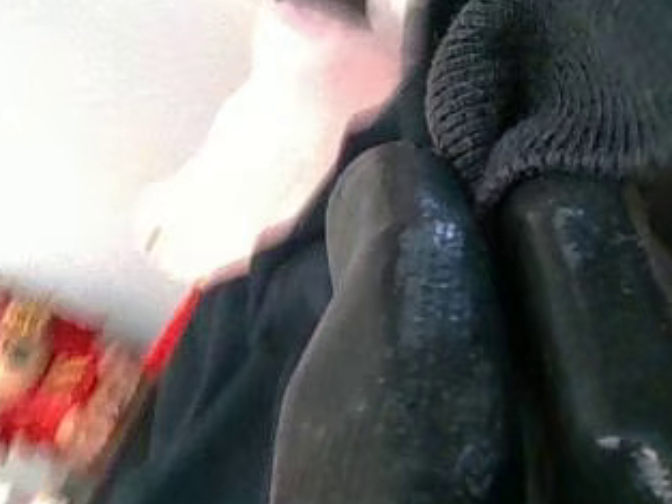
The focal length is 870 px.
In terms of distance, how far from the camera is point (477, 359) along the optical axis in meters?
0.060

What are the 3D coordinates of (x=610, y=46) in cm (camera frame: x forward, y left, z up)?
(7.7, -2.5, 1.9)

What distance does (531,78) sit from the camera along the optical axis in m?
0.080

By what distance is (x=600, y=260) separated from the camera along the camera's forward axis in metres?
0.064

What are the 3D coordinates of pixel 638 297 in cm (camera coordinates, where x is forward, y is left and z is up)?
(6.1, -2.2, -0.3)

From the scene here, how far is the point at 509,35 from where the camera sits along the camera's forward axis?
8.1 centimetres

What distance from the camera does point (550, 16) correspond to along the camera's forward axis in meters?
0.080

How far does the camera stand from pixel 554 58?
7.9cm

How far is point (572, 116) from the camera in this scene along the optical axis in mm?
75

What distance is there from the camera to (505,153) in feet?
0.247

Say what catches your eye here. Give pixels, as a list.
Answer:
- sweater (649, 39)
